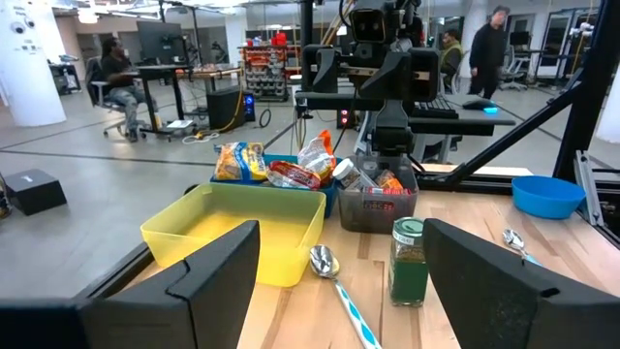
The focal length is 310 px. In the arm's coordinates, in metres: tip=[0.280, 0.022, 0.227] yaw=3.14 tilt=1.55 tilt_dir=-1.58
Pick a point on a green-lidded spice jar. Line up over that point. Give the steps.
Green-lidded spice jar: at (408, 260)
Spot straight below the gripper: below the picture
Offset right in the picture ≈ 0.096 m
Offset up in the picture ≈ 0.212 m
Picture right, in the arm's axes = (cos(yaw), sin(yaw)) = (cos(3.14), sin(3.14)) = (-1.000, 0.002)
Picture up, in the arm's axes = (-sin(yaw), cos(yaw)) = (-0.002, -1.000)
Move = offset right × picture right + offset up × picture up = 0.096 × (-1.000, 0.002) + 0.212 × (-0.002, -1.000) = (-0.096, -0.212) m
New position = tip + move = (0.280, 0.022) + (-0.096, -0.212) = (0.184, -0.190) m
Distance to move = √((-0.096)² + (-0.212)²) = 0.233 m
Lined up to begin with (within 0.02 m)? 0.233 ≥ 0.02, so no
